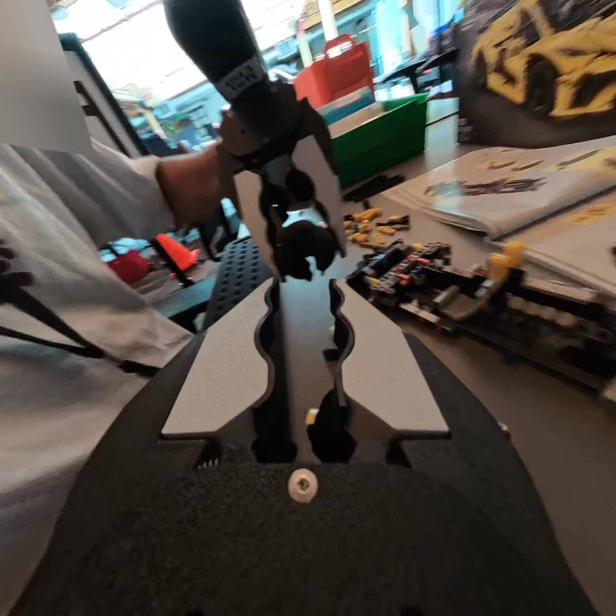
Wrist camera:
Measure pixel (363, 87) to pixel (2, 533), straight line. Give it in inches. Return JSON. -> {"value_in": 59.7}
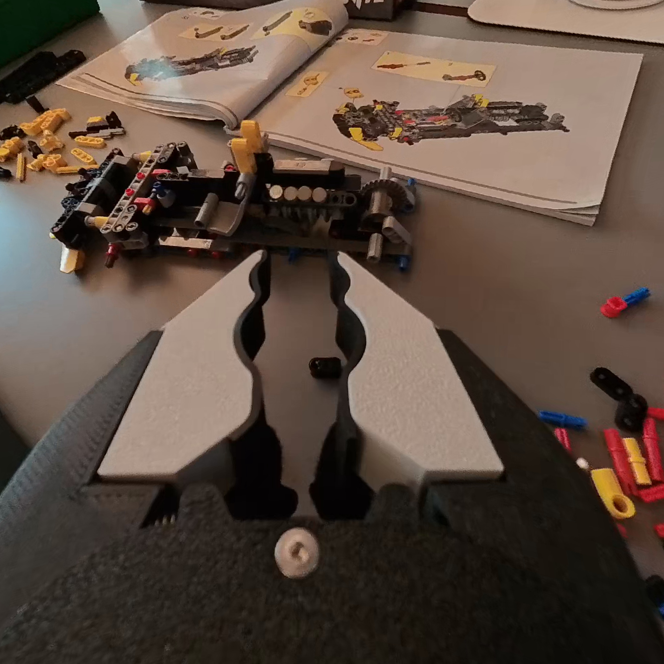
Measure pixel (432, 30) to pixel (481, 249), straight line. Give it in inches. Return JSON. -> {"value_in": 11.1}
